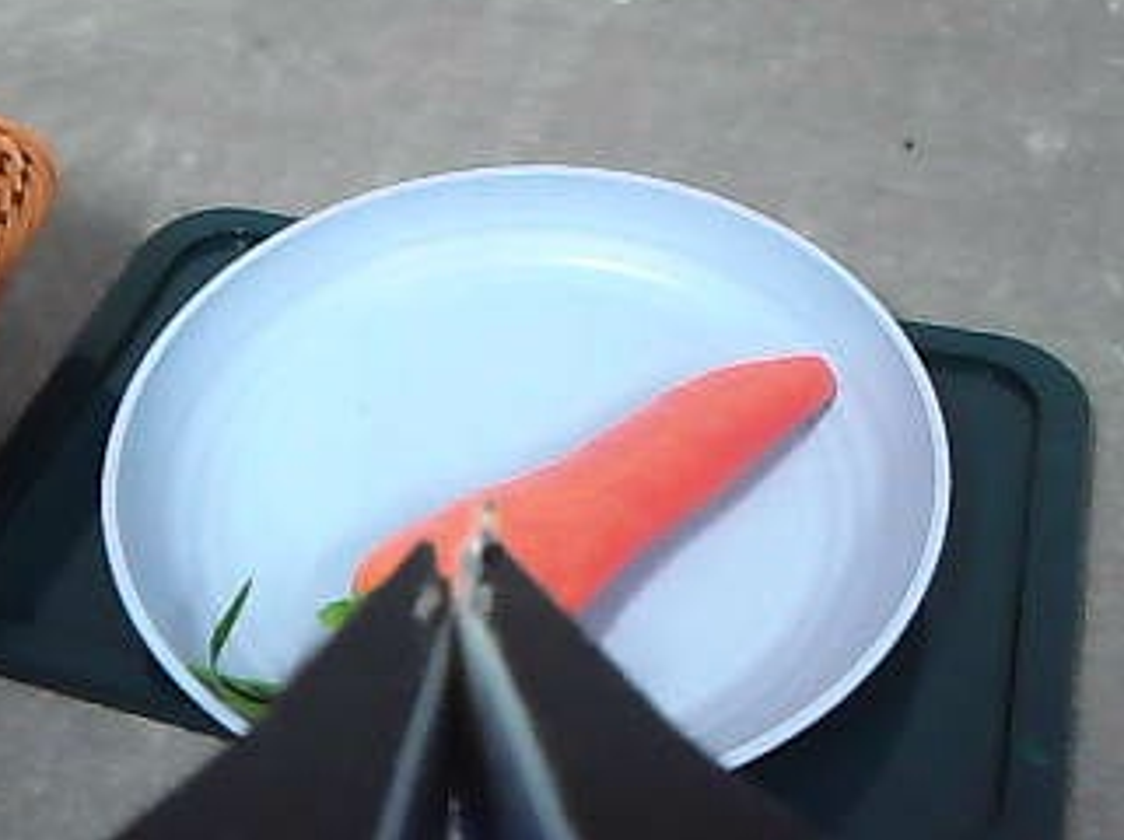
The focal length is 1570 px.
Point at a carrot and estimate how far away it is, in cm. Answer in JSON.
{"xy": [621, 477], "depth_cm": 35.2}
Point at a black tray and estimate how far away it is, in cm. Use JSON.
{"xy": [1003, 600], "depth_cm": 36.1}
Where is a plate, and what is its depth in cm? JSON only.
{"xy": [362, 355], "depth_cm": 41.9}
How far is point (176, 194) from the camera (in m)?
0.495
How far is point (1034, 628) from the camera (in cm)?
35.3
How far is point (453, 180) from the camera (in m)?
0.439
